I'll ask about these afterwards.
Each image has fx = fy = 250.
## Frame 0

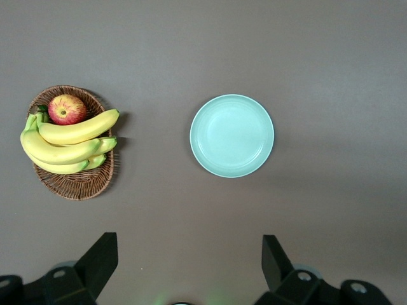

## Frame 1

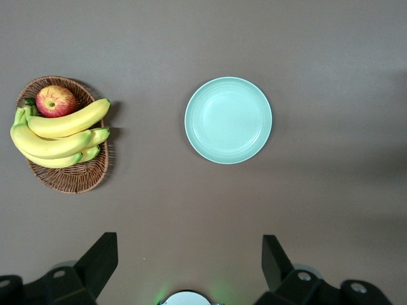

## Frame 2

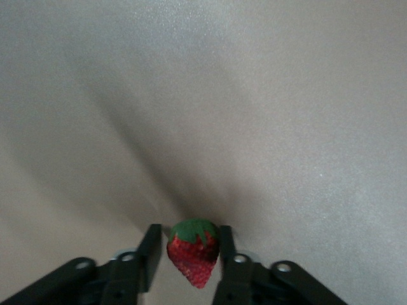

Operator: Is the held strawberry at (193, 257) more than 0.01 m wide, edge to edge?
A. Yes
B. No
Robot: A. Yes
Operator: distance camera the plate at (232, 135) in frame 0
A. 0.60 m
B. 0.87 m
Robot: A. 0.60 m
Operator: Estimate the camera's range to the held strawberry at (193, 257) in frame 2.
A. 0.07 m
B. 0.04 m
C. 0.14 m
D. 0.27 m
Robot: C. 0.14 m
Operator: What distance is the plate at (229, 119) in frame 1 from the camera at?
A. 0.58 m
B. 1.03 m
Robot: A. 0.58 m
